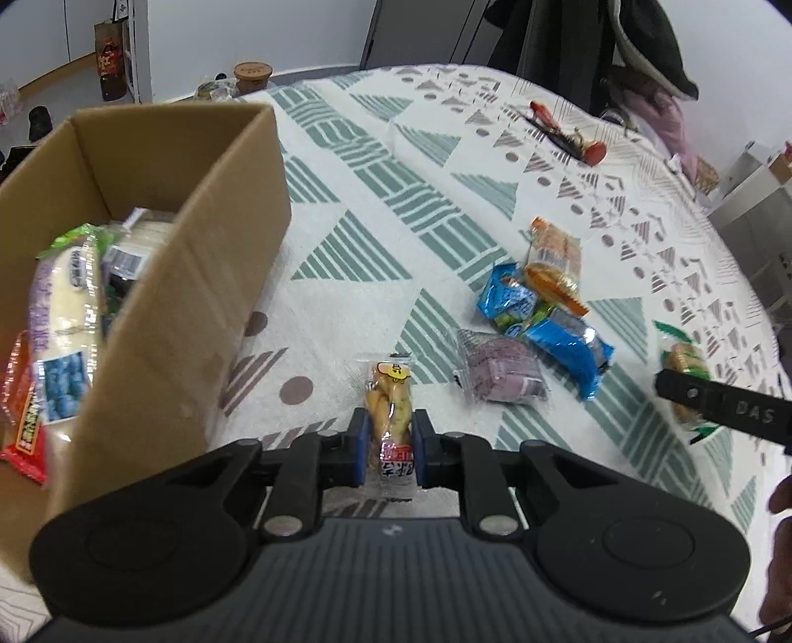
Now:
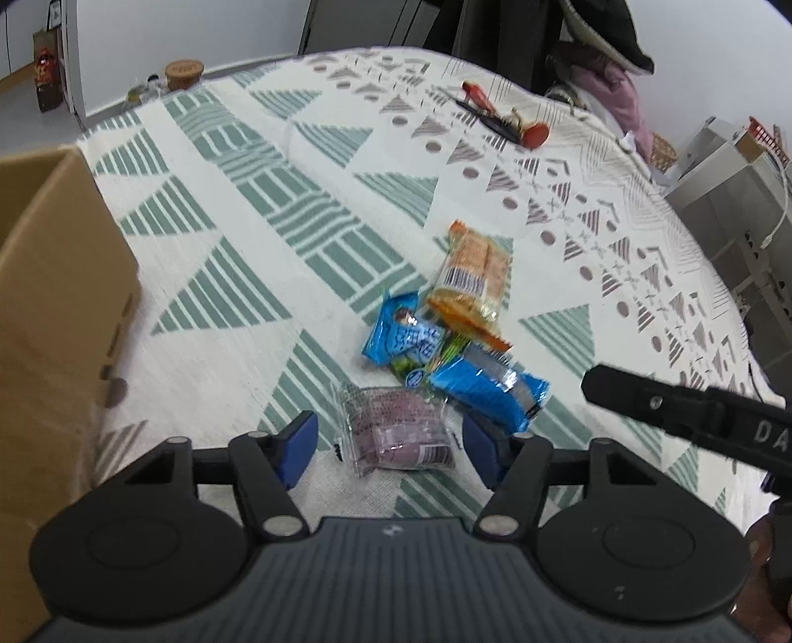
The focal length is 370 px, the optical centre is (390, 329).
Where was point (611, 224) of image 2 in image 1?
[659, 235]
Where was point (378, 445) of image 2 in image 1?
[493, 373]
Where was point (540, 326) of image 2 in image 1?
[604, 308]
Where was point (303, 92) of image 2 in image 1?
[397, 99]
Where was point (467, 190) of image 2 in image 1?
[542, 195]
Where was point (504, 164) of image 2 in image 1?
[570, 176]
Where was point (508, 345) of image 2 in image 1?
[585, 310]
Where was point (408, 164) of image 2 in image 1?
[493, 170]
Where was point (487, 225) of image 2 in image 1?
[561, 225]
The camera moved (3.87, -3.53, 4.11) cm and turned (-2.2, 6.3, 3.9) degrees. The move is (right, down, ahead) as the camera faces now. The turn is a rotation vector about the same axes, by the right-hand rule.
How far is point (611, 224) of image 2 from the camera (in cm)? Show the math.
Same point in image 1: (659, 235)
Lens distortion: too large to triangulate
Depth by eye: about 35.0 cm
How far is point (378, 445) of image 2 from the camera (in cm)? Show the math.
Same point in image 1: (493, 373)
Lens distortion: small
With the camera's turn undone = (493, 373) rotated by (2.2, -6.3, -3.9) degrees = (452, 352)
Shift in y = 352 - 445 = -93 px
Pixels from centre = 352 - 329 = 23 px
Depth = (focal length * move down - pixels from centre * move ahead) / shift = (370 * (-3.53) - 23 * 4.11) / (-93) = (-1306.1 - 94.53) / (-93) = -1400.63 / (-93) = 15.1 cm
